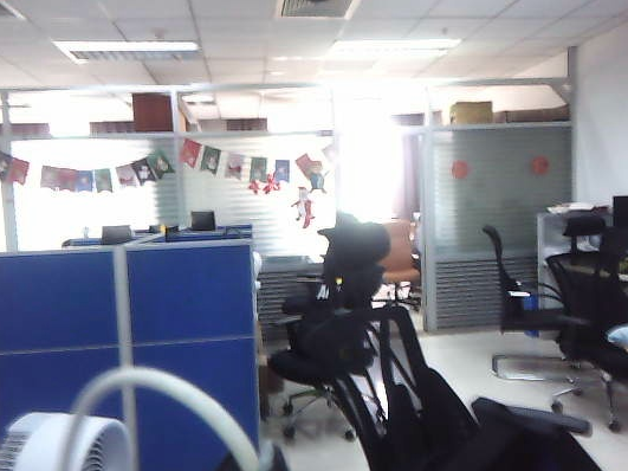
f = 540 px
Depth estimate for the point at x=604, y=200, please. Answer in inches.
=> Along the camera's viewing axis, the point at x=604, y=200 is 169.9in out.
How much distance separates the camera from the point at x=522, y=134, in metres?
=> The point at x=522, y=134 sits 4.599m from the camera.
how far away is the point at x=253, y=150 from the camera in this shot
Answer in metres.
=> The depth of the point at x=253, y=150 is 4.041m.
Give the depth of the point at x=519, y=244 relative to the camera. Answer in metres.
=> From the viewpoint of this photo, the point at x=519, y=244 is 4.533m away.
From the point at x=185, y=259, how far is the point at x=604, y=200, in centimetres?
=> The estimated distance from the point at x=604, y=200 to the point at x=185, y=259 is 352.2cm.
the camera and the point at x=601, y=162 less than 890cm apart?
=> yes
